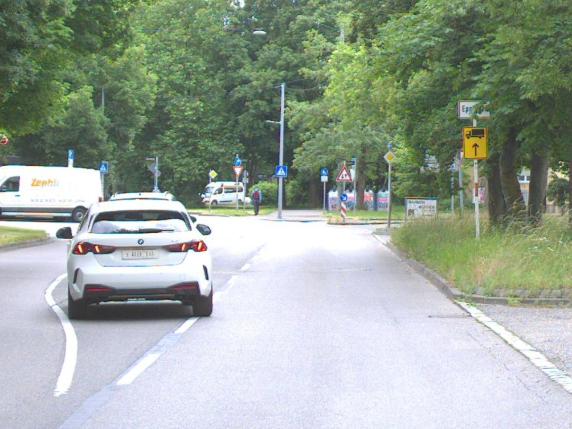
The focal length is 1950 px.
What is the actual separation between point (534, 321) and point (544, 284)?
11.6ft

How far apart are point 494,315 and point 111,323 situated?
189 inches

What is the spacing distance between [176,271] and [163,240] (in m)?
0.40

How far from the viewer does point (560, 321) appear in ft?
75.7

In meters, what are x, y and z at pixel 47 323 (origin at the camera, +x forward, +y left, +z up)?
(23.25, 2.84, -1.29)

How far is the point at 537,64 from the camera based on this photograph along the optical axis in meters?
34.7

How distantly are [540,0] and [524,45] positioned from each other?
12.2 feet

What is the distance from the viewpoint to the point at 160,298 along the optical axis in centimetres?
2349

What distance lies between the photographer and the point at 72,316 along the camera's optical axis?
24.4 m

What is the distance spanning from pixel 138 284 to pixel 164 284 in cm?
31

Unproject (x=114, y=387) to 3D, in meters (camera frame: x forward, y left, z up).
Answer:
(15.47, 1.35, -1.36)

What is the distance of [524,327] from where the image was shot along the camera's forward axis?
865 inches

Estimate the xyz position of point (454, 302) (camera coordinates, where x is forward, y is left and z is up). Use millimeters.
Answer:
(27379, -2372, -1230)

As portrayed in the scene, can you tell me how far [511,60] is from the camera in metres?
38.7

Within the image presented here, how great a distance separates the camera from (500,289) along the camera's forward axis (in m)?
27.2

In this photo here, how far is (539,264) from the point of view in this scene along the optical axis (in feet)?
91.7

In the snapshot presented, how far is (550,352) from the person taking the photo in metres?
18.9
